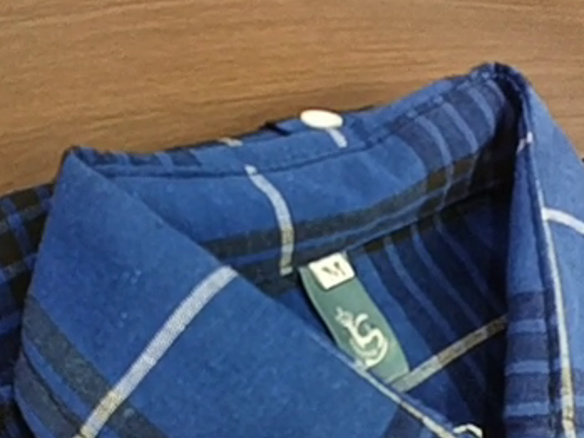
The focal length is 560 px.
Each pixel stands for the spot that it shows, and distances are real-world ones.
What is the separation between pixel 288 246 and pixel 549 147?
83 mm

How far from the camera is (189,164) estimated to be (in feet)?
0.43

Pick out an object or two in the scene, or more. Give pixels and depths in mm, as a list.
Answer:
- dark-green rectangular woven neck label (367, 336): 138 mm

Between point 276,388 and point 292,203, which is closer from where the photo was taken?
point 276,388

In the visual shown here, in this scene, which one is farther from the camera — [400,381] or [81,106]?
[81,106]

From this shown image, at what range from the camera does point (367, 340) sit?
138mm

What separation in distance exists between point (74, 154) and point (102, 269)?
2.8 cm

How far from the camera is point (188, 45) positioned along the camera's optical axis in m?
0.19

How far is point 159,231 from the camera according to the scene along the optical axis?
103mm

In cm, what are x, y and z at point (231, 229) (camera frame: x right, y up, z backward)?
(-1.3, -0.2, -12.6)

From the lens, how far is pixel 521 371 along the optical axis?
4.79 inches

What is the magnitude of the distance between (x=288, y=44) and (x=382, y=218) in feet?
0.31

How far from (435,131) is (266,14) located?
0.309ft

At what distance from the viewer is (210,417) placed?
93mm

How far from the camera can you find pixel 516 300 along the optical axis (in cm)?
13.1

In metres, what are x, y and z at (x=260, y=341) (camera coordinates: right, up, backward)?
(-0.006, -0.022, -0.099)

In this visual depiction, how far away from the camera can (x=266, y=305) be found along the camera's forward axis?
0.10 m

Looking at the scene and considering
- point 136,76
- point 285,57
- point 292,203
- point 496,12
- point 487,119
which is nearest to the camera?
point 292,203
